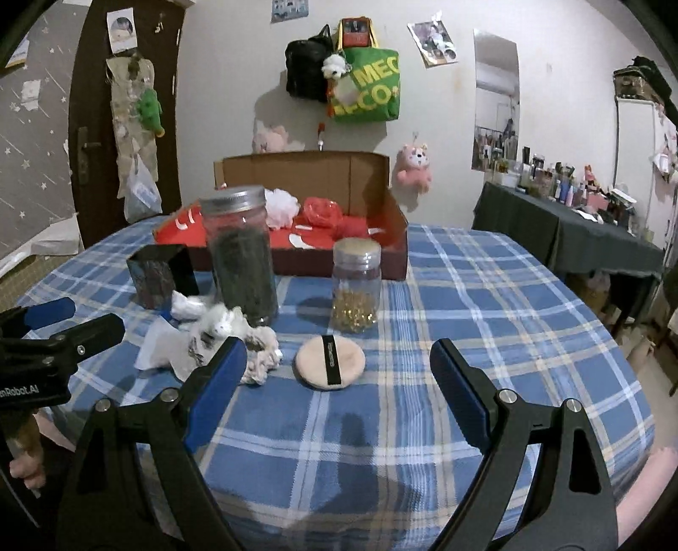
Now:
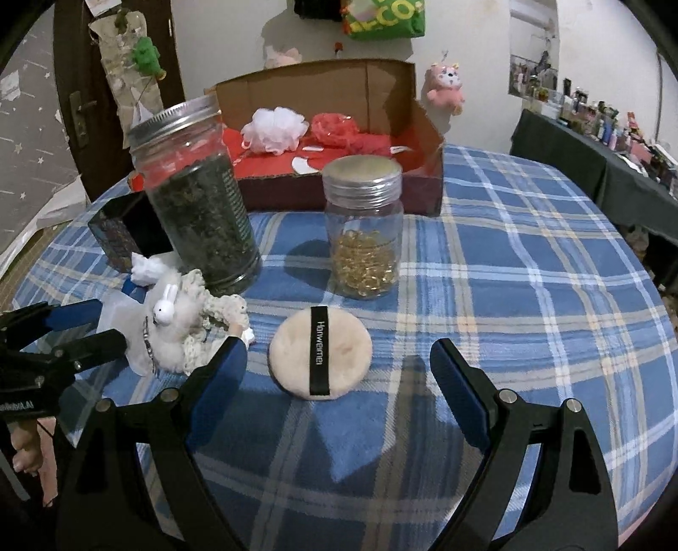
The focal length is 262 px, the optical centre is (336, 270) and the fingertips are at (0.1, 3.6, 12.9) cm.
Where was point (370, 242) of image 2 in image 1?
[360, 295]
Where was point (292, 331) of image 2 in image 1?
[310, 348]
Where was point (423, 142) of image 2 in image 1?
[393, 225]
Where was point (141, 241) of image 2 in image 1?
[177, 284]
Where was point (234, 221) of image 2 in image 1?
[268, 277]
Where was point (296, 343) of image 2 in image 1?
[314, 355]
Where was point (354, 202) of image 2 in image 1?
[353, 266]
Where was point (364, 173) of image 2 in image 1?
[358, 249]
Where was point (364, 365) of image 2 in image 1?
[361, 367]
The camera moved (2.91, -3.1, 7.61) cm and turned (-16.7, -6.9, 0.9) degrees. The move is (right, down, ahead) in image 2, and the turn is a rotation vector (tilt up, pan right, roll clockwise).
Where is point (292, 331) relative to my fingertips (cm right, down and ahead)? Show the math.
Match in image 1: (310, 348)
Lens distortion: small
Corrected for the turn = (310, 348) rotated by (16.7, 6.9, -0.9) degrees = (343, 269)
Shift in y = 269 - 331 = -62 px
Pixels from centre = 269 - 270 = -1 px
Depth = (focal length · move down - pixels from centre · move ahead) / shift = (262 · (-3.1) - (-1) · 7.61) / (-62) = (-812.2 - (-7.61)) / (-62) = -804.59 / (-62) = 13.0 cm
Right of the camera = (x - centre x) · depth / focal length = (292 - 336) · 13.0 / 262 = -2.2 cm
Down from the camera = (y - centre y) · depth / focal length = (331 - 270) · 13.0 / 262 = 3.0 cm
From the fingertips = (right, down, depth) - fingertips = (-2.2, 3.0, 13.0) - (0.1, 3.6, 12.9) = (-2.3, -0.6, 0.1) cm
Between the fingers? maybe
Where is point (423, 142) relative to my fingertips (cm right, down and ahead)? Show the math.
Match in image 1: (393, 225)
Lens distortion: too large to triangulate
Depth ≈ 25.6 cm
Right of the camera ≈ 9.7 cm
Down from the camera ≈ -14.3 cm
From the fingertips = (right, down, depth) - fingertips = (9.7, -14.3, 25.6) - (0.1, 3.6, 12.9) = (9.6, -17.9, 12.7) cm
Between the fingers? no
